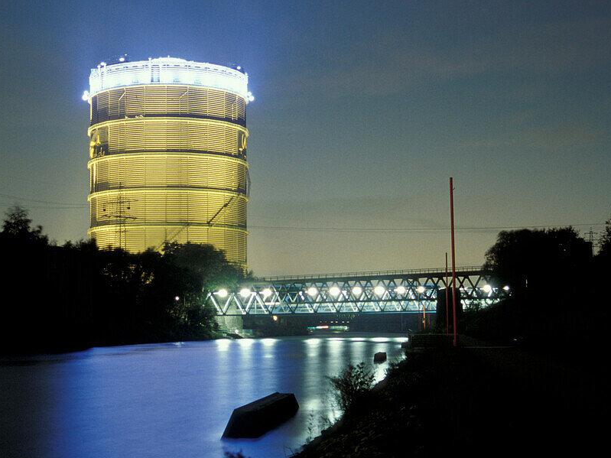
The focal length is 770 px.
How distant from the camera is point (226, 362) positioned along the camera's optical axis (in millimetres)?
45056

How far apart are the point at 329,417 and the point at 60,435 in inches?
219

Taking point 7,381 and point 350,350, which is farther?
point 350,350

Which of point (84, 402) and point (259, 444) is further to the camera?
point (84, 402)

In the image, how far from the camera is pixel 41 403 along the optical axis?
2136cm

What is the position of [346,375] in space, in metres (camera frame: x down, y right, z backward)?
(3.11, 0.87, -16.25)

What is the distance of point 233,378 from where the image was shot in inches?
1266

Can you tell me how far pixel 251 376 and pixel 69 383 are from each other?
791 centimetres

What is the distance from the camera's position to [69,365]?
39.7 metres

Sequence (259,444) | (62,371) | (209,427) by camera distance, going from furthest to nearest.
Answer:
(62,371), (209,427), (259,444)

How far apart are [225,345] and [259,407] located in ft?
206

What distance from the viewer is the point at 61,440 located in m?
14.7

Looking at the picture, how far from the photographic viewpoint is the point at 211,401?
23058mm

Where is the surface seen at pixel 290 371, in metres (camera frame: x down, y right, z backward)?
(6.69, -0.68, -36.06)

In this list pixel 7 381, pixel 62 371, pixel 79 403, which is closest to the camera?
pixel 79 403

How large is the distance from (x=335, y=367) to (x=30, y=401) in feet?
59.1

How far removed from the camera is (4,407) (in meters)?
20.1

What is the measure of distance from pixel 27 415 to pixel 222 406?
215 inches

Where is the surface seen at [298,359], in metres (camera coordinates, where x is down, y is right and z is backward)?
(7.98, -0.42, -46.84)

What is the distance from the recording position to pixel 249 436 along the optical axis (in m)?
14.4

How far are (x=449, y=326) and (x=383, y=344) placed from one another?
1896 cm

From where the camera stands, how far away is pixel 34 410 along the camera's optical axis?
19.7m

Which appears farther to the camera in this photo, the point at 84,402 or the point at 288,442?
the point at 84,402
